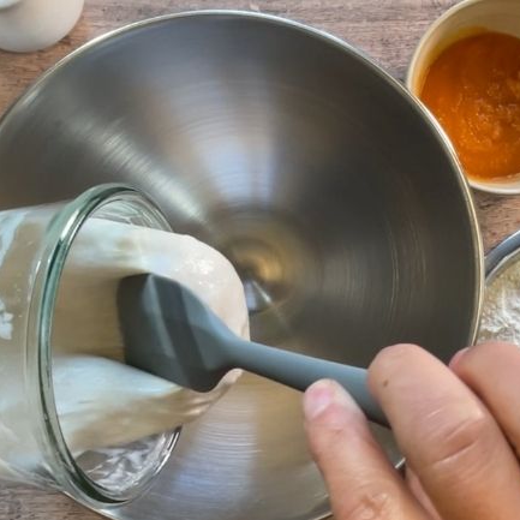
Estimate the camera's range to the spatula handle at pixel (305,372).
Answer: It's 15.3 in away.
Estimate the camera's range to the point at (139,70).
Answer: It's 19.2 in away.
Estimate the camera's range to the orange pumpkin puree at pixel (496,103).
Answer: It's 20.7 in away.
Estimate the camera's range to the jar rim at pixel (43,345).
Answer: It's 13.1 in away.
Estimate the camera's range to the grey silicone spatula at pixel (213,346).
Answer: It's 16.4 in away.
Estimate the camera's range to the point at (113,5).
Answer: It's 21.2 in away.
